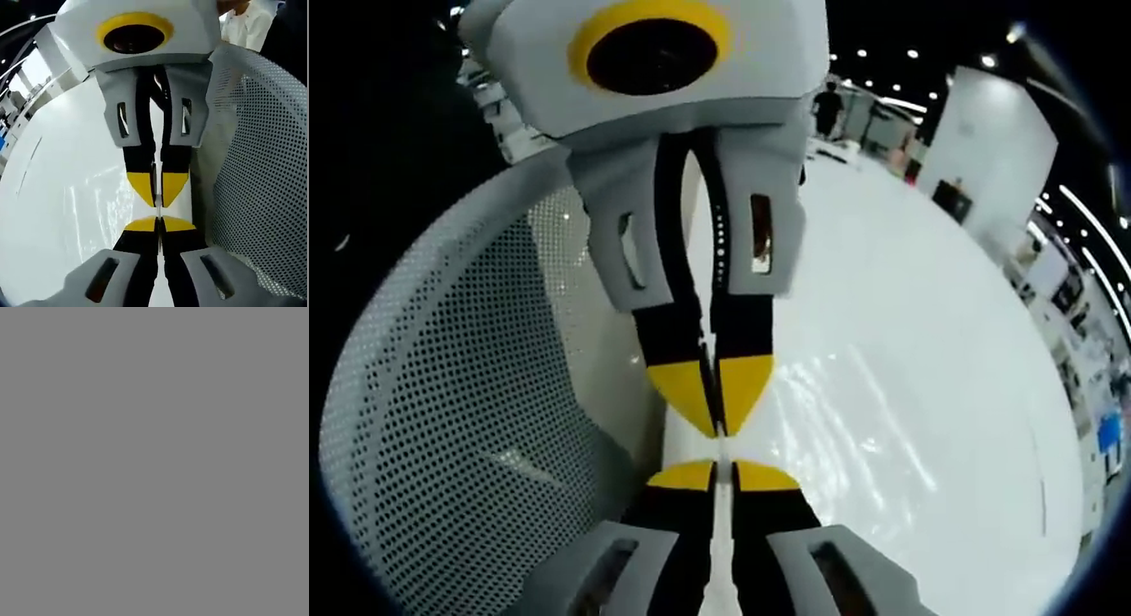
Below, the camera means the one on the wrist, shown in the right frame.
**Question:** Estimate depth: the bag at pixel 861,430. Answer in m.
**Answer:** 0.196 m

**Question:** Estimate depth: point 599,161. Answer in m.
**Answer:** 0.073 m

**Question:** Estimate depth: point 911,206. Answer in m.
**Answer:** 0.746 m

